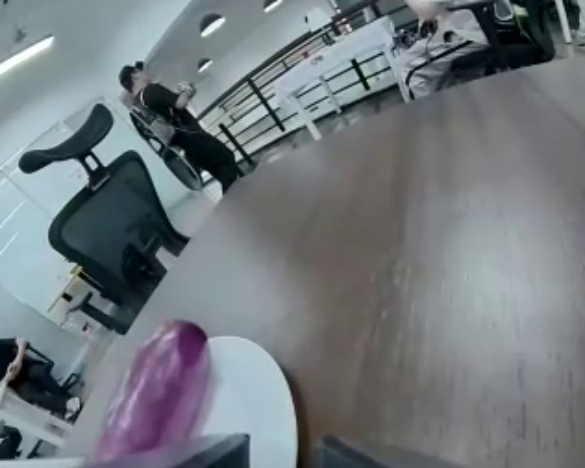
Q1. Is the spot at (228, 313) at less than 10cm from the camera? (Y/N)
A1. N

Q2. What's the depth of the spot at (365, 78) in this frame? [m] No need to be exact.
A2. 3.08m

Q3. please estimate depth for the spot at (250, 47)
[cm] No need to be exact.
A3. 511cm

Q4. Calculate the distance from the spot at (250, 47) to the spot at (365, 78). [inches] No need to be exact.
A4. 124in

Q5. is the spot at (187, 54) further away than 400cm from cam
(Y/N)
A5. Y

